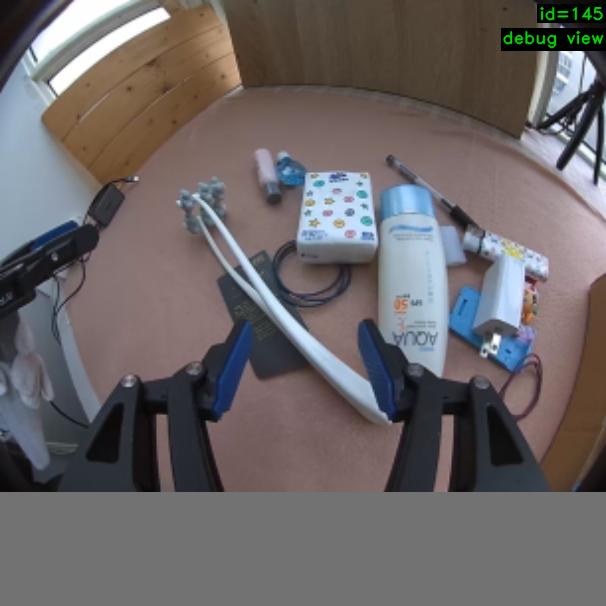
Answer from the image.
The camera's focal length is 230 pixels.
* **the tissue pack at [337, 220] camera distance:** 15.4 centimetres
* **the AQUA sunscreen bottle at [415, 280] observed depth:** 12.8 centimetres
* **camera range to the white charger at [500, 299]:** 9.7 centimetres
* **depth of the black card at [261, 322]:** 16.5 centimetres
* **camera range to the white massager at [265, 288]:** 14.3 centimetres
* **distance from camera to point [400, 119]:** 23.8 centimetres
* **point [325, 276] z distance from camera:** 17.1 centimetres
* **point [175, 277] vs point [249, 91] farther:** point [249, 91]
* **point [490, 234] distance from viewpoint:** 13.3 centimetres
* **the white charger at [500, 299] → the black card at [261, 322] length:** 16.0 centimetres
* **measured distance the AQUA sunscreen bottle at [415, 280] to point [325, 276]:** 6.6 centimetres
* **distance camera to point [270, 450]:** 12.1 centimetres
